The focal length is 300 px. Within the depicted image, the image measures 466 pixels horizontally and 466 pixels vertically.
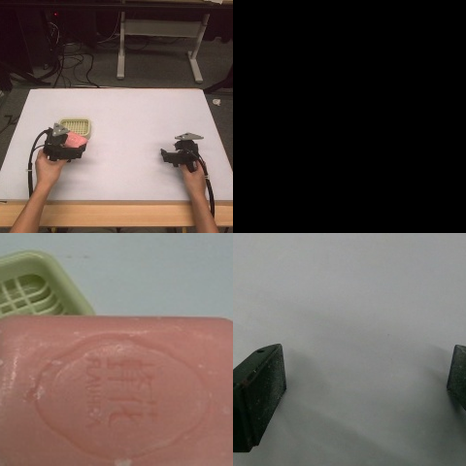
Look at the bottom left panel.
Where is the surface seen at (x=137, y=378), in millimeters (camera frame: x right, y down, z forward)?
(5, 7, 77)

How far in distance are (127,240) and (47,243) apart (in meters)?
0.068

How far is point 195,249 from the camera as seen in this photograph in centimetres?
27.5

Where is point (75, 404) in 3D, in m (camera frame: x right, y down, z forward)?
(-0.010, 0.013, 0.073)

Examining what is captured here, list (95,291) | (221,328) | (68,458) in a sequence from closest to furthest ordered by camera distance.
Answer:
(68,458) < (221,328) < (95,291)

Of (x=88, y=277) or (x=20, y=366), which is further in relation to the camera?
(x=88, y=277)

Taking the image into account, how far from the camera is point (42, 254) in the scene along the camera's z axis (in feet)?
0.645

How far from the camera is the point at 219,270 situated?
0.262 meters

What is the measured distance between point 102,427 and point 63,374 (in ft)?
0.054

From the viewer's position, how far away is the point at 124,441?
0.229 feet

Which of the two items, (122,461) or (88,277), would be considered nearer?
(122,461)

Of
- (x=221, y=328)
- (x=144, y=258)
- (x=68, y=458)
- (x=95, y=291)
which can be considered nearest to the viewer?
(x=68, y=458)

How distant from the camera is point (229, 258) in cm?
27.3

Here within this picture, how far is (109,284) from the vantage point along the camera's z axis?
23.6 cm

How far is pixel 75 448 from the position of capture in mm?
68

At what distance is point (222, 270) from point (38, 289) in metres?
0.152

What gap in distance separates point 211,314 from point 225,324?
0.489 ft

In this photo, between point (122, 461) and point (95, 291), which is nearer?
point (122, 461)

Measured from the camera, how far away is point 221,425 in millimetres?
74

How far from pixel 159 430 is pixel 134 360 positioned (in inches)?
0.73

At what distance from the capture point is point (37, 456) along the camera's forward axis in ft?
0.216

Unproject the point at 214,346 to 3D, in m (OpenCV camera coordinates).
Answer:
(0.025, -0.001, 0.084)
